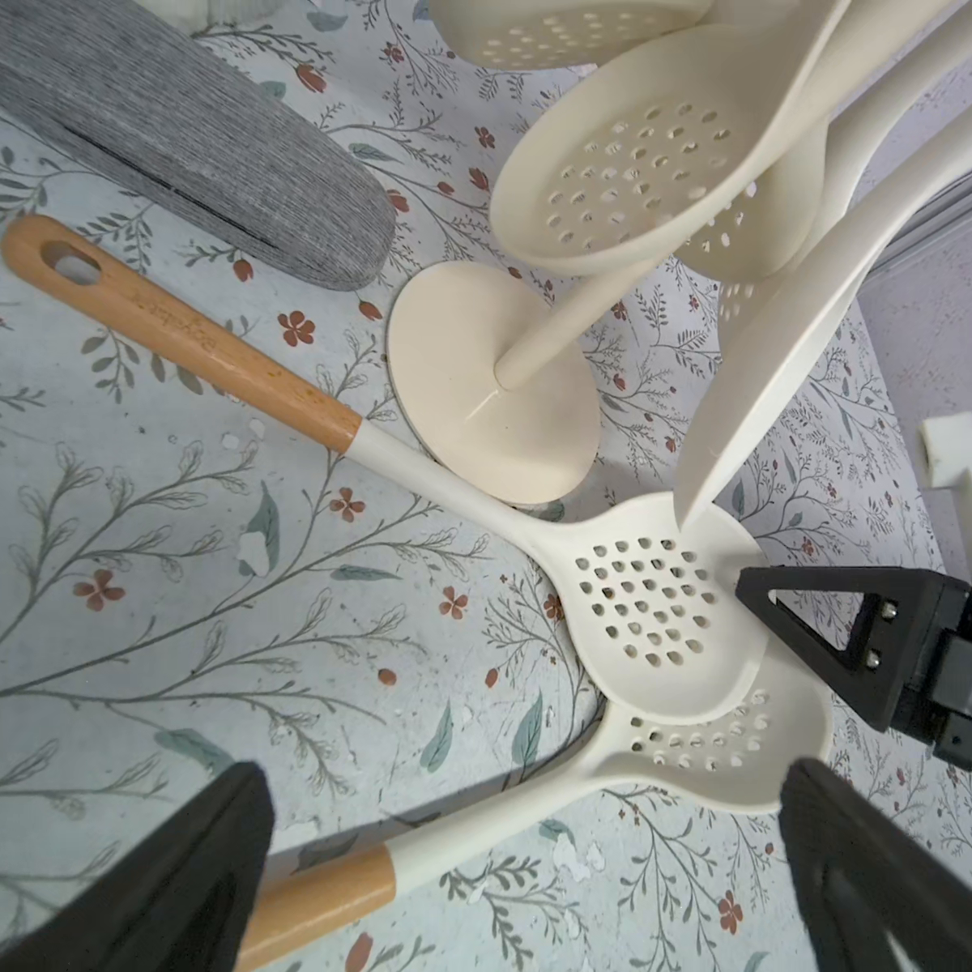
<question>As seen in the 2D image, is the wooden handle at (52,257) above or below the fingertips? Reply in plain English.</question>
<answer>In the 2D image, the wooden handle at (52,257) is above the fingertips.</answer>
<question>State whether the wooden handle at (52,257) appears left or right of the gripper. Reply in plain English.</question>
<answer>From what I can see, left.</answer>
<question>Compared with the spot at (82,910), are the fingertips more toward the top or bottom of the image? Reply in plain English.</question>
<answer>The fingertips are nearer the top of the image than the spot at (82,910).</answer>
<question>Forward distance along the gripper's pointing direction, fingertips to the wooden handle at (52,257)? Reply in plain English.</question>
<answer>Close to 0.124 m.</answer>
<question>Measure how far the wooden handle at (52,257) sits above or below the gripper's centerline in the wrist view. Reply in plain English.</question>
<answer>That's 0.069 m up, gripper frame.</answer>
